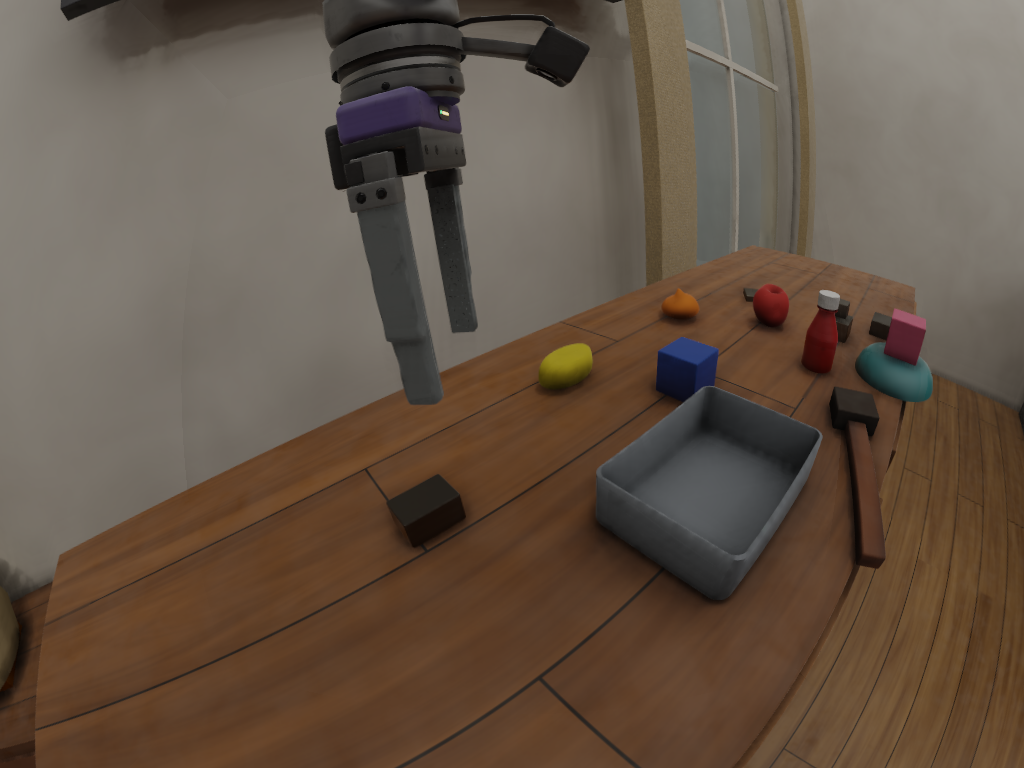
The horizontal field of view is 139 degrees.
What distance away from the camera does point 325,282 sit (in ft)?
2.26

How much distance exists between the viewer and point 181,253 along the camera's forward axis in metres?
0.51

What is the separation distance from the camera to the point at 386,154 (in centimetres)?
14.5

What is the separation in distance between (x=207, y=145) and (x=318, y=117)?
19.7 cm

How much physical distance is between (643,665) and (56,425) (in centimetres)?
89.9

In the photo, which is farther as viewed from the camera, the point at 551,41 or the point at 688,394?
the point at 688,394

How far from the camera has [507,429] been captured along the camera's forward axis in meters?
0.42

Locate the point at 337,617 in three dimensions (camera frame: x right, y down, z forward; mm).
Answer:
(-121, 162, 244)

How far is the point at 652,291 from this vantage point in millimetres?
739

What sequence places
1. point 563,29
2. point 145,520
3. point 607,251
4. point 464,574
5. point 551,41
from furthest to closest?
point 607,251 > point 563,29 > point 145,520 > point 464,574 > point 551,41

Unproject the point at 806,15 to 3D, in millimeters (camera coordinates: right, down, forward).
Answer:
(1654, -2070, 1280)

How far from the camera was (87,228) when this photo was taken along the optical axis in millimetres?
382

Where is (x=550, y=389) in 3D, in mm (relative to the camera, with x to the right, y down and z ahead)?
(44, 6, 478)

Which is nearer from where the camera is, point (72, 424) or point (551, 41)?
point (551, 41)

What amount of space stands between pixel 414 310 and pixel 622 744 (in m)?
0.24

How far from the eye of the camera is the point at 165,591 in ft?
0.82

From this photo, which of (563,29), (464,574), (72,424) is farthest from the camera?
(563,29)

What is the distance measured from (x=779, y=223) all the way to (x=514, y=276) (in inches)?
74.69

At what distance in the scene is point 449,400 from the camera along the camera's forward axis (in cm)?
48.3

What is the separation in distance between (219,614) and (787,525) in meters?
0.45

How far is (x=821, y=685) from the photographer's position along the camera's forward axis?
0.62 meters

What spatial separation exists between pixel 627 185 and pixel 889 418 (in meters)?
0.96

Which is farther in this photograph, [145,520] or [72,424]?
[72,424]
